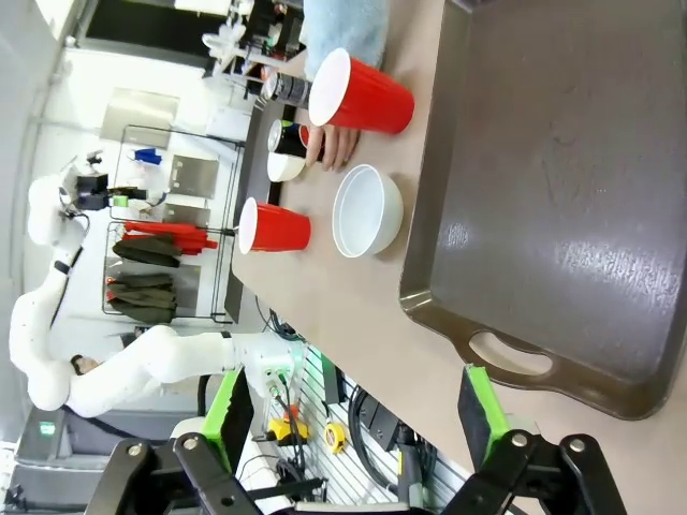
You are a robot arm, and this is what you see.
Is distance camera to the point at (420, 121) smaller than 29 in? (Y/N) Y
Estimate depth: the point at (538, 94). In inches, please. 11.6 in
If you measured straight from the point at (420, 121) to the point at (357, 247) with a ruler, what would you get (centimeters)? 17.4 cm
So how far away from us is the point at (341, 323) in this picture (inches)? 22.1 in
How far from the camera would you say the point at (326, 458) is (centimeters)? 84.7 cm
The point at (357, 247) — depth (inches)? 19.3 in
